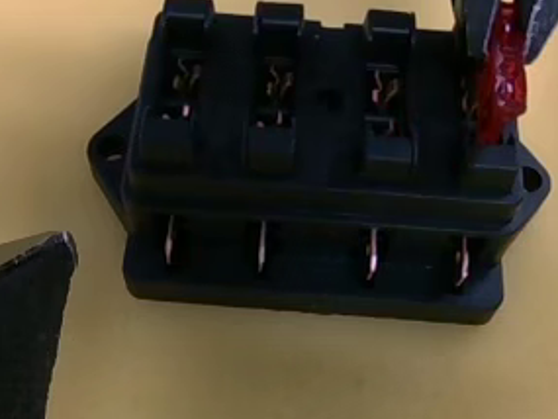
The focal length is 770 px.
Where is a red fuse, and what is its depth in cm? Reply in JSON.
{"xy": [500, 94], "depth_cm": 11.9}
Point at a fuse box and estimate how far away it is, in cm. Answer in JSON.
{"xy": [314, 163], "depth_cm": 12.8}
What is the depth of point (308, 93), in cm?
13.5
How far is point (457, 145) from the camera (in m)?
0.128
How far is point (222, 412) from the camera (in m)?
0.133
